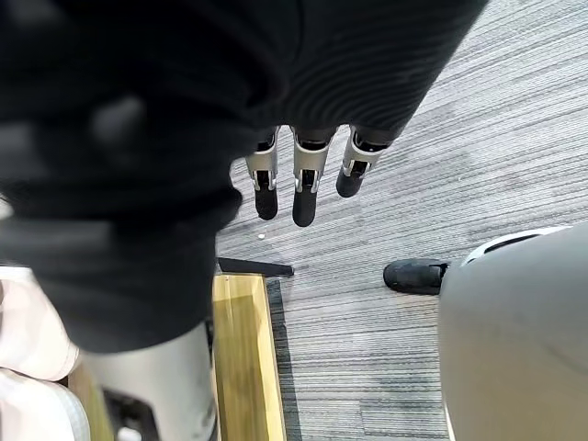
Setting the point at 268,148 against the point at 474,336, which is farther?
the point at 474,336

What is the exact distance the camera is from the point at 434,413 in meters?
0.499

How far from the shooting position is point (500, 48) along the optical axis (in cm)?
51.9

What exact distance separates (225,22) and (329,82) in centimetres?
3.2

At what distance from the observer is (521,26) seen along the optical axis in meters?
0.506

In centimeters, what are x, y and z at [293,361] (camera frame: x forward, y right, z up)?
(63.5, 1.7, -29.5)

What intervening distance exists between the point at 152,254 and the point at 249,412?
58.9 centimetres

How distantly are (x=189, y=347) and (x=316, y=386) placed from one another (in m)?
0.627

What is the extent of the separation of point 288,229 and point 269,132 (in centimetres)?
60.5

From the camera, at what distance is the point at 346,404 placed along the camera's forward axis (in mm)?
570

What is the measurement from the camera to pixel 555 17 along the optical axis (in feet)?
1.583

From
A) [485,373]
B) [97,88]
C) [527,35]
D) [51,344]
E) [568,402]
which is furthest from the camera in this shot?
[527,35]

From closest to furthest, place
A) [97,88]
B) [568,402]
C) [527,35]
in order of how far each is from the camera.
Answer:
[97,88], [568,402], [527,35]

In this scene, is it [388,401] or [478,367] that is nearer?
[478,367]

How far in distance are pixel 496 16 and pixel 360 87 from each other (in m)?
0.713

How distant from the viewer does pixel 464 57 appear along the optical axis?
0.545 meters

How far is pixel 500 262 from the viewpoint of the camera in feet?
0.496

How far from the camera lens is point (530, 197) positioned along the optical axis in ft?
1.549

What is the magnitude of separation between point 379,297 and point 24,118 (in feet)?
1.938

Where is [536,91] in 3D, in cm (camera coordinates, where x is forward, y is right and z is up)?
(48.6, 44.4, 25.1)

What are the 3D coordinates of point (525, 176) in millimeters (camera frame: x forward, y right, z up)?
(478, 415, 96)

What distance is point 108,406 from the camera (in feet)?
0.199
